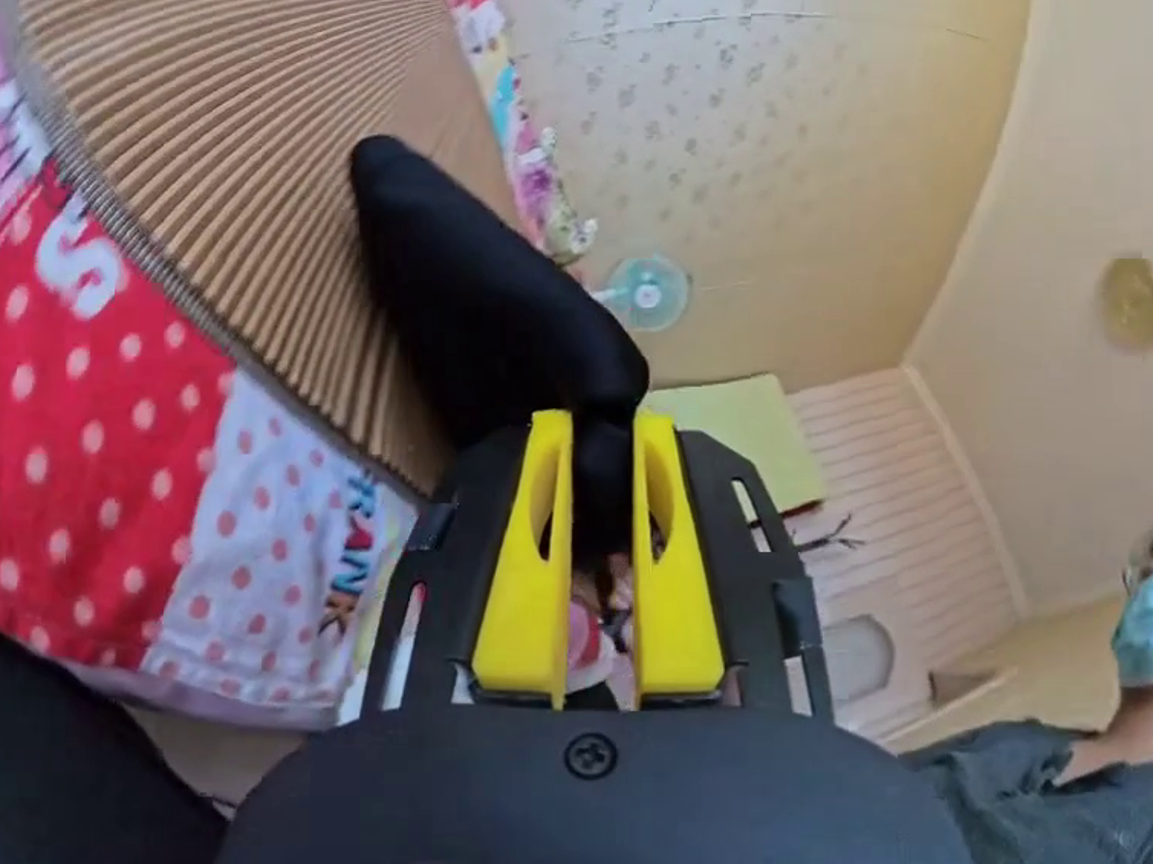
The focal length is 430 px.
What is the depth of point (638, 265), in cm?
198.4
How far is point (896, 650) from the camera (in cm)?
235.2
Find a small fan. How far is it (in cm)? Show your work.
Position in the image: (647, 295)
Endpoints: (618, 265), (678, 319)
Size in pixels = √((678 - 618)² + (319 - 265)²) = 81 px
Real size ≈ 39.5 cm
Distance from the camera = focal length · real size / size in pixels = 430 · 39.5 / 81 = 209.7 cm
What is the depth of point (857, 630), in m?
2.47
